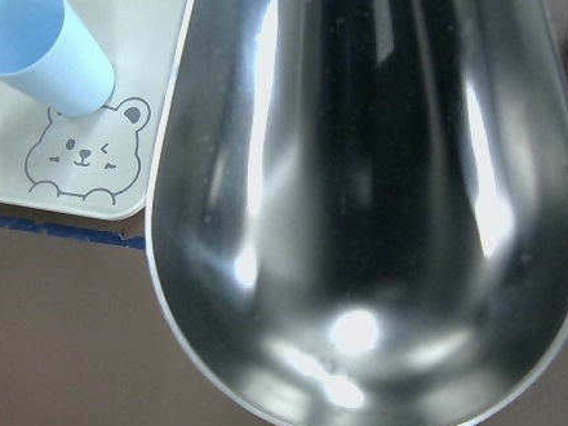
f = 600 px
Q1. Please tell me the depth of point (289, 387) as seen from the camera. Measure in centimeters. Reply in plain English.
A1. Somewhere near 15.6 cm.

Q2. Please tell me the depth of point (567, 260) as seen from the camera. Measure in centimeters. Reply in plain English.
A2. Somewhere near 15.5 cm.

Q3. Please tell me the depth of point (21, 356) as seen from the camera. Measure in centimeters. Reply in plain English.
A3. Somewhere near 44.3 cm.

Q4. Please tell me the depth of point (103, 289) as seen from the camera. Measure in centimeters. Reply in plain English.
A4. Somewhere near 44.3 cm.

